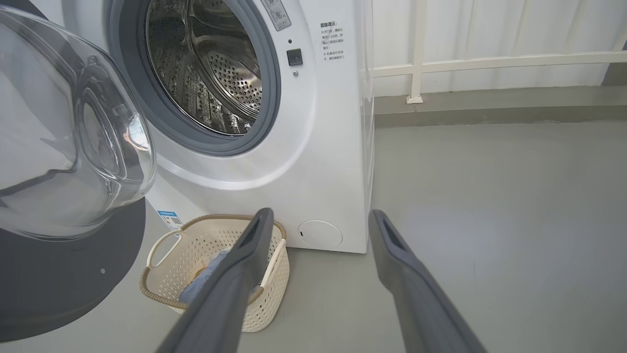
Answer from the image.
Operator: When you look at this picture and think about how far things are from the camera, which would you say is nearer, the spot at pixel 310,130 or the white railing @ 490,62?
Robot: The spot at pixel 310,130.
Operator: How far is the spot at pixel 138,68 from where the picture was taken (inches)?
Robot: Roughly 18.1 inches.
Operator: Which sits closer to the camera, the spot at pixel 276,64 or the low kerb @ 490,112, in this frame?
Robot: The spot at pixel 276,64.
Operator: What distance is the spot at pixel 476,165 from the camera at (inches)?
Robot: Roughly 32.1 inches.
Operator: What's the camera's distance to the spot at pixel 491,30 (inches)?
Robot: Roughly 38.2 inches.
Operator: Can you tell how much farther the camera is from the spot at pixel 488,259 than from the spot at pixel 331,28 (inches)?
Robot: Roughly 8.8 inches.
